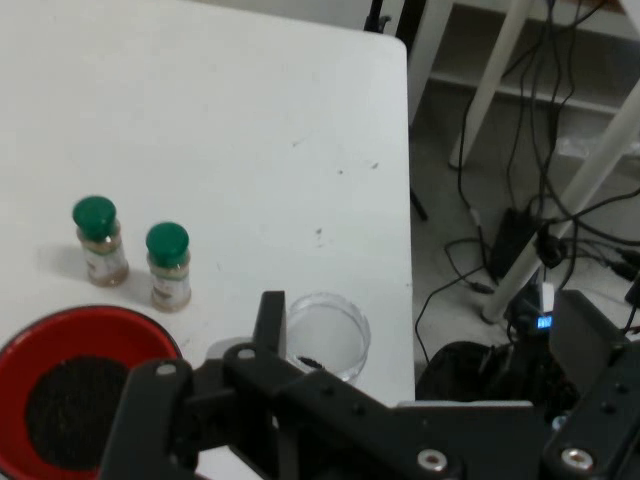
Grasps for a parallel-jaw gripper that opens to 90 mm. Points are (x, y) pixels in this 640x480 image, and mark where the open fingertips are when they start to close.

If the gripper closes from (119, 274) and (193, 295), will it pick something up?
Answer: No

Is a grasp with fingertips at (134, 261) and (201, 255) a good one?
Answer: Yes

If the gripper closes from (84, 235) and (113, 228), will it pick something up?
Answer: No

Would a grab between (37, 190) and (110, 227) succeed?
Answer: No

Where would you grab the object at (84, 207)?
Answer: [[64, 238], [132, 225]]

